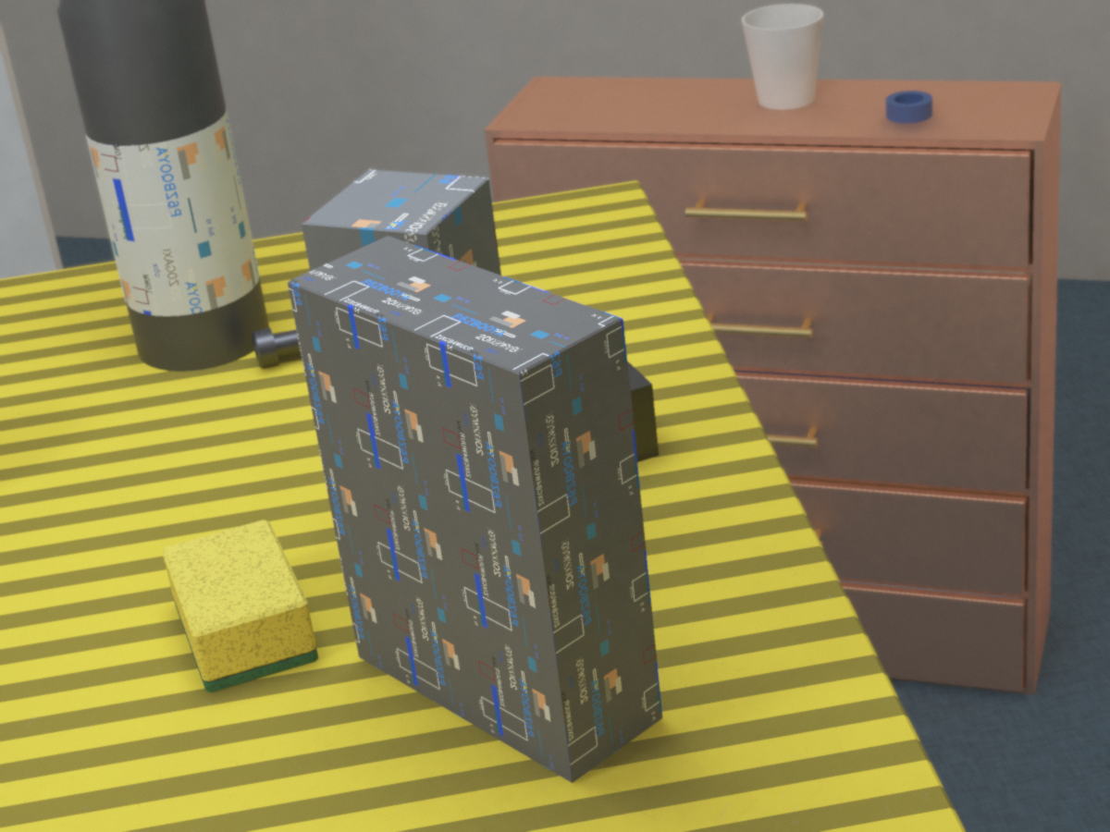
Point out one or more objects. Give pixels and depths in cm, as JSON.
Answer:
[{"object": "box", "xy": [485, 496], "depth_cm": 80.2}]

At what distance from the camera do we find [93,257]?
3.889 m

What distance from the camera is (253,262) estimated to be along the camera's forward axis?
125.0 cm

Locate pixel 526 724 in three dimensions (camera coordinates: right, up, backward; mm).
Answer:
(-12, -136, -854)

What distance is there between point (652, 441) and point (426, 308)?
0.299m

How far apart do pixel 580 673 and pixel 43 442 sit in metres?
0.486

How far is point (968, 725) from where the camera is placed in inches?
91.64

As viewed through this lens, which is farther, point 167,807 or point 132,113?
point 132,113

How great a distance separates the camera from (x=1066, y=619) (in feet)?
8.171

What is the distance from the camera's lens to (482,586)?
833 millimetres

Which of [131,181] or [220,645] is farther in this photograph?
[131,181]

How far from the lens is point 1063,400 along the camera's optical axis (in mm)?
2980

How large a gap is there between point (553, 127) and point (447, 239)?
4.254ft

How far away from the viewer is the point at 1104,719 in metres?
2.310

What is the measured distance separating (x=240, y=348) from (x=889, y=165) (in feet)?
3.354

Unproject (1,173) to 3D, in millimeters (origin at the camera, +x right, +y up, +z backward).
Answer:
(-611, 268, -2134)

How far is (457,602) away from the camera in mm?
854

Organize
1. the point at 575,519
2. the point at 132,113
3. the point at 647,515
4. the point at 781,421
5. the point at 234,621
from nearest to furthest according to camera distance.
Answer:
the point at 575,519 < the point at 234,621 < the point at 647,515 < the point at 132,113 < the point at 781,421
